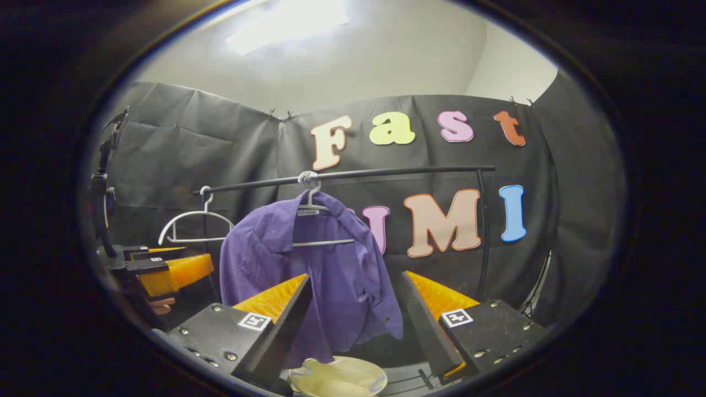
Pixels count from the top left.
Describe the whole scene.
A fisheye view shows a purple jacket hanging from a dark clothes rack, with an empty pale hanger to its left. Black sheeting behind the rack carries large colorful letters, including the word "Fast". Two black and orange gripper jaws reach in from the bottom, with a pale dish between them.
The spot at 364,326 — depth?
Around 44.2 cm
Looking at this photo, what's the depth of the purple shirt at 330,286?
Around 42.1 cm
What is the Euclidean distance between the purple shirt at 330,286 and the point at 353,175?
Around 33.9 cm
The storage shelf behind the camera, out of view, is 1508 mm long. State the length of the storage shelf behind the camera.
The storage shelf is 1508 mm long.
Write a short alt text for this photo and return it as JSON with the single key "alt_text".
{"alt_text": "Wrist-camera view of a purple jacket on a hanger, with colorful letters on a black backdrop behind it."}
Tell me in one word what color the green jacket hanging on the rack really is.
Purple
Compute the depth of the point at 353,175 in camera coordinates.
Around 42.5 cm
